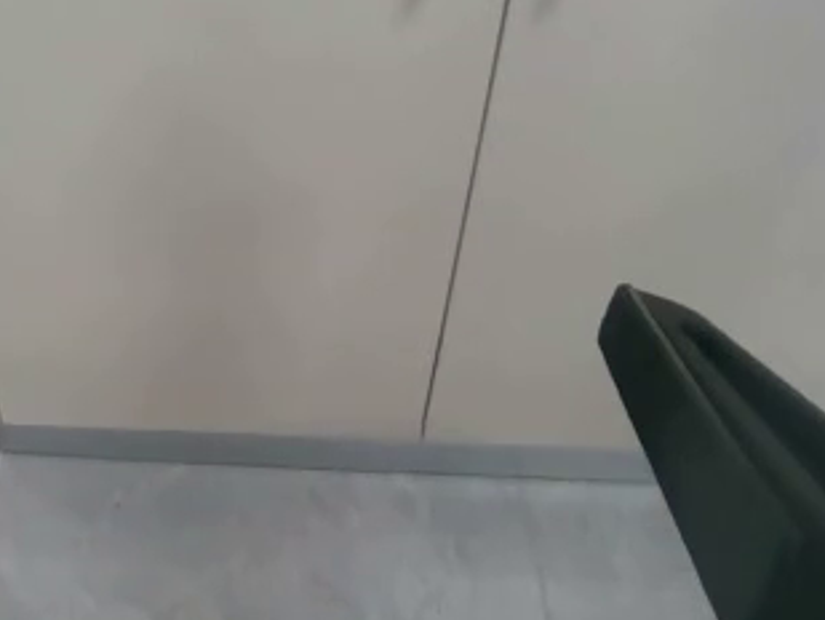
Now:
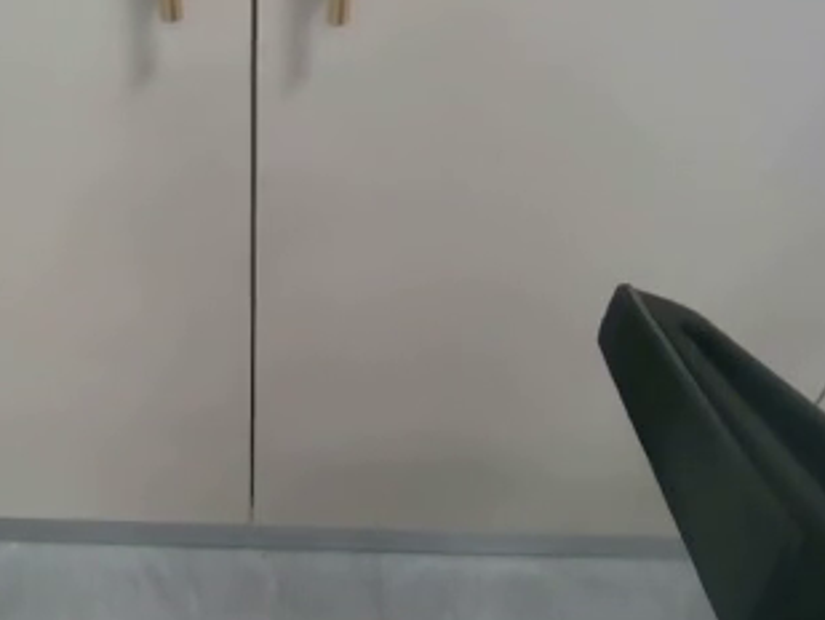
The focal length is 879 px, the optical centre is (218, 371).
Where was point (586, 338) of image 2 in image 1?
[762, 258]
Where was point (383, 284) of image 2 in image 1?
[589, 203]
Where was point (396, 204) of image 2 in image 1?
[616, 126]
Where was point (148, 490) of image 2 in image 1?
[332, 404]
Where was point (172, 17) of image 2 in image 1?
out of view
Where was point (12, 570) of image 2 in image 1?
[181, 487]
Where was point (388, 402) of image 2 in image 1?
[572, 318]
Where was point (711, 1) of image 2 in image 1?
out of view
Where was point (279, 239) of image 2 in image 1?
[505, 157]
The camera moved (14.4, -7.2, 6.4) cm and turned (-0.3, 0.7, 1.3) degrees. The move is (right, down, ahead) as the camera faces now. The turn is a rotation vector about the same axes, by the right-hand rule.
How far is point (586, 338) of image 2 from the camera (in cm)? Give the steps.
Same point in image 1: (762, 258)
Lens distortion: too large to triangulate
Depth ≈ 55.7 cm
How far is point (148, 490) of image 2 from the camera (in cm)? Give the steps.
Same point in image 1: (332, 404)
Lens distortion: small
Without the rotation = (332, 404) rotated by (0.3, -0.7, -1.3) degrees = (322, 397)
Parallax in x = 322 - 148 = 174 px
Pixels from centre = 322 - 218 = 104 px
Depth = (focal length · move right - pixels from centre · move ahead) / parallax = (879 · 14.4 - 104 · 6.4) / 174 = (12657.6 - 665.6) / 174 = 11992 / 174 = 68.9 cm
